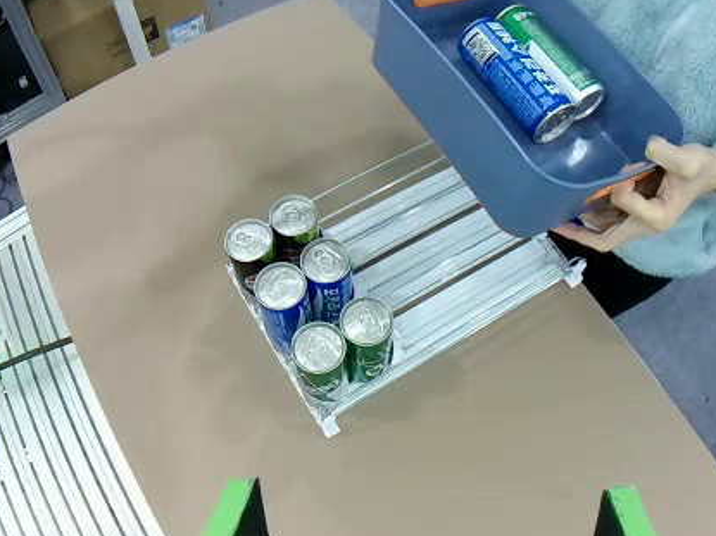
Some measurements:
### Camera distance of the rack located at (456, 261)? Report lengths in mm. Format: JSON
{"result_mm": 774}

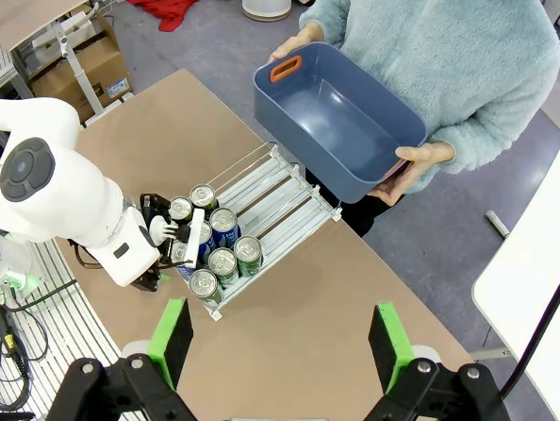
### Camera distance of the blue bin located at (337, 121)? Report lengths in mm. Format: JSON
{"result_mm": 669}

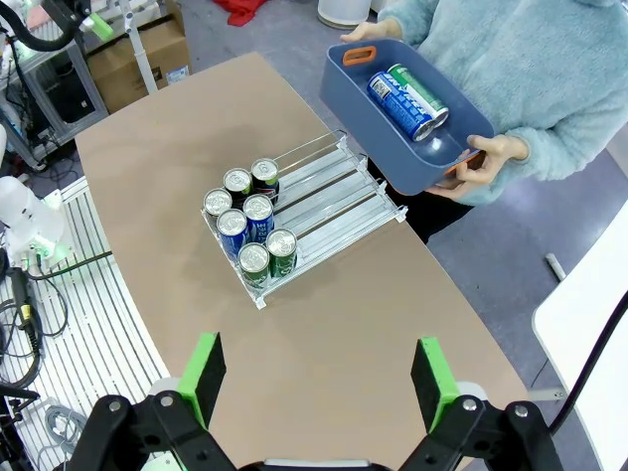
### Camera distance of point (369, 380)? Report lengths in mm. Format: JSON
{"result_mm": 643}

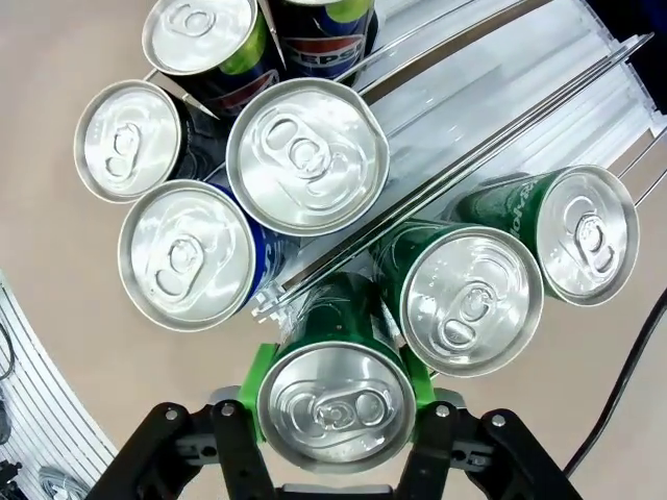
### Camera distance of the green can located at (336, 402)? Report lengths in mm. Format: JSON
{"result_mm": 105}

